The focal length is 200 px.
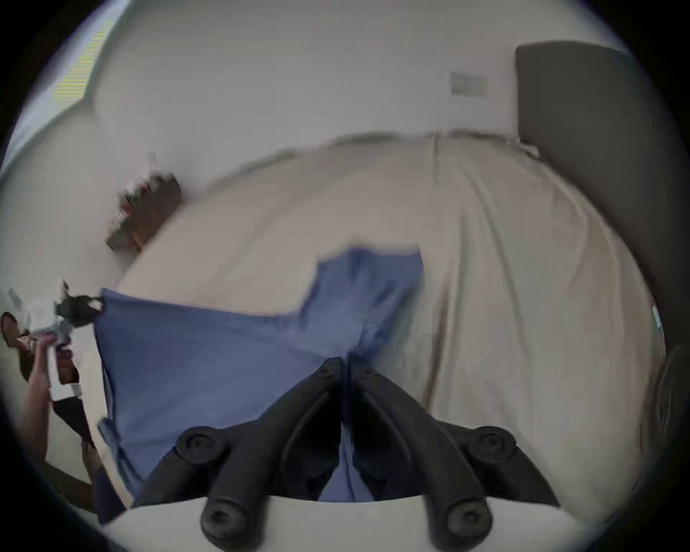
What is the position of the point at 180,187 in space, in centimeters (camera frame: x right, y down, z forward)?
(-129.7, -70.4, 117.0)

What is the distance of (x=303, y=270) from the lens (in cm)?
35.4

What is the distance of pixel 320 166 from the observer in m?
0.78

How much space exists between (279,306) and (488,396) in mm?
309

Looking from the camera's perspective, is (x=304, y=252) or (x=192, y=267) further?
(x=192, y=267)

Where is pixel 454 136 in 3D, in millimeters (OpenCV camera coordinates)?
(516, -659, 719)

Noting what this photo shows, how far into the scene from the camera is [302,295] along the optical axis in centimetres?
31.5

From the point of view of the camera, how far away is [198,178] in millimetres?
1107

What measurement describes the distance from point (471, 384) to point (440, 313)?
95mm

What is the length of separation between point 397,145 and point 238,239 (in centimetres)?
74.4

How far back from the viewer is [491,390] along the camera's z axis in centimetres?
15.6

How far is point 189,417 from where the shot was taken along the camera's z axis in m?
0.20

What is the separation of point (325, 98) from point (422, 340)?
40.87 inches

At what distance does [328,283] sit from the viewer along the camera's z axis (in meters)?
0.31

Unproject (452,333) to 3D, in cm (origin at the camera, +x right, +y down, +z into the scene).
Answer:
(12.6, 6.7, 21.2)

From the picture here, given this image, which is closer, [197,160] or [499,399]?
[499,399]

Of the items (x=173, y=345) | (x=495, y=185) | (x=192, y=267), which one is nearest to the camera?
(x=173, y=345)

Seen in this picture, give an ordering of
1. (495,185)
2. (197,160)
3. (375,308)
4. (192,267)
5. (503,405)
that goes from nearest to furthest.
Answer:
(503,405) < (375,308) < (495,185) < (192,267) < (197,160)

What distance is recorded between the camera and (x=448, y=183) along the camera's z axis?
1.412 feet

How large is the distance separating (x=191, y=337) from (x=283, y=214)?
1.269ft

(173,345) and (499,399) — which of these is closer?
(499,399)

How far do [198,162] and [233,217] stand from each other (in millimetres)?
874

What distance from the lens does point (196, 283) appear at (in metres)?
0.44
